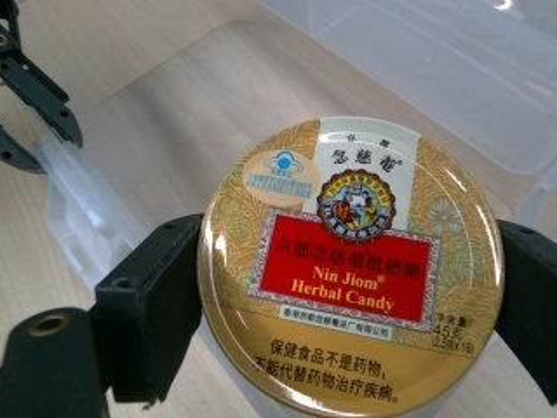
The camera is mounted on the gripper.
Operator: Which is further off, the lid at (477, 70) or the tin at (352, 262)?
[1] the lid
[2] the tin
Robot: 1
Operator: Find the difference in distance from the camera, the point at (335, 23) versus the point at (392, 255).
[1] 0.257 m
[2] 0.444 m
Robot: 1
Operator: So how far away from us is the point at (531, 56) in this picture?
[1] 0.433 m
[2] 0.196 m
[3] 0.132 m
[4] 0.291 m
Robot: 4
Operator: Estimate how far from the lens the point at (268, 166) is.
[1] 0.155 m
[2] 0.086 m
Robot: 2
